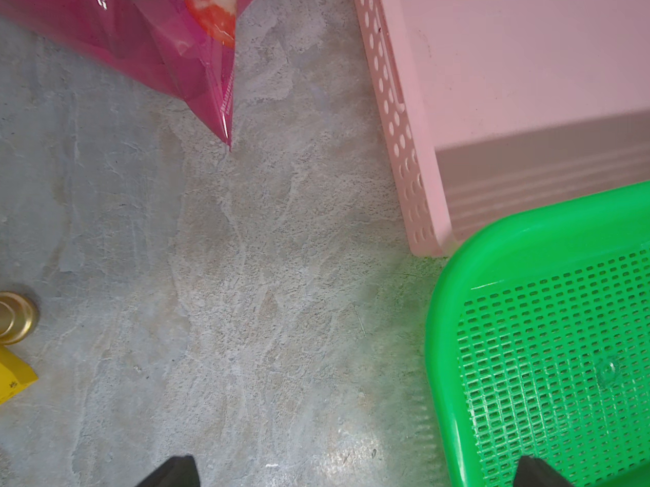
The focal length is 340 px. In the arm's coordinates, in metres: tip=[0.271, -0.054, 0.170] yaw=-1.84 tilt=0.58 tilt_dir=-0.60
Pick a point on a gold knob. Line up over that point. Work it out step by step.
Gold knob: pixel (3, 320)
Going straight down, the gripper lands at: (315, 360)
Error right in the image ≈ -0.181 m
Error up in the image ≈ 0.031 m
Image right, in the arm's axes = (cos(yaw), sin(yaw)) = (cos(-1.84), sin(-1.84)) = (-0.266, -0.964)
Image up, in the arm's axes = (-sin(yaw), cos(yaw)) = (0.964, -0.266)
Move = error right · image right + error up · image up = -0.181 · (-0.266, -0.964) + 0.031 · (0.964, -0.266) = (0.078, 0.166) m
New position = tip + move = (0.271, -0.054) + (0.078, 0.166) = (0.349, 0.112) m
Distance to move = √(0.078² + 0.166²) = 0.183 m
Lined up to begin with (within 0.02 m)? 0.183 ≥ 0.02, so no
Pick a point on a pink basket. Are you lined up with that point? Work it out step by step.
Pink basket: pixel (571, 74)
Going straight down, the gripper lands at: (315, 360)
Error right in the image ≈ 0.219 m
Error up in the image ≈ 0.223 m
Image right, in the arm's axes = (cos(yaw), sin(yaw)) = (cos(-1.84), sin(-1.84)) = (-0.266, -0.964)
Image up, in the arm's axes = (-sin(yaw), cos(yaw)) = (0.964, -0.266)
Move = error right · image right + error up · image up = 0.219 · (-0.266, -0.964) + 0.223 · (0.964, -0.266) = (0.157, -0.270) m
New position = tip + move = (0.271, -0.054) + (0.157, -0.270) = (0.428, -0.324) m
Distance to move = √(0.157² + (-0.270)²) = 0.312 m
Lined up (within 0.02 m)? 0.312 ≥ 0.02, so no
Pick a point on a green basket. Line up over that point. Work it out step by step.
Green basket: pixel (646, 328)
Going straight down, the gripper lands at: (315, 360)
Error right in the image ≈ 0.285 m
Error up in the image ≈ 0.016 m
Image right, in the arm's axes = (cos(yaw), sin(yaw)) = (cos(-1.84), sin(-1.84)) = (-0.266, -0.964)
Image up, in the arm's axes = (-sin(yaw), cos(yaw)) = (0.964, -0.266)
Move = error right · image right + error up · image up = 0.285 · (-0.266, -0.964) + 0.016 · (0.964, -0.266) = (-0.060, -0.279) m
New position = tip + move = (0.271, -0.054) + (-0.060, -0.279) = (0.211, -0.333) m
Distance to move = √((-0.060)² + (-0.279)²) = 0.285 m
Lined up to begin with (within 0.02 m)? 0.285 ≥ 0.02, so no
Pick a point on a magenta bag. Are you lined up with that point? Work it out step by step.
Magenta bag: pixel (146, 10)
Going straight down, the gripper lands at: (315, 360)
Error right in the image ≈ -0.083 m
Error up in the image ≈ 0.163 m
Image right, in the arm's axes = (cos(yaw), sin(yaw)) = (cos(-1.84), sin(-1.84)) = (-0.266, -0.964)
Image up, in the arm's axes = (-sin(yaw), cos(yaw)) = (0.964, -0.266)
Move = error right · image right + error up · image up = -0.083 · (-0.266, -0.964) + 0.163 · (0.964, -0.266) = (0.179, 0.037) m
New position = tip + move = (0.271, -0.054) + (0.179, 0.037) = (0.450, -0.017) m
Distance to move = √(0.179² + 0.037²) = 0.183 m
Lined up (within 0.02 m)? 0.183 ≥ 0.02, so no
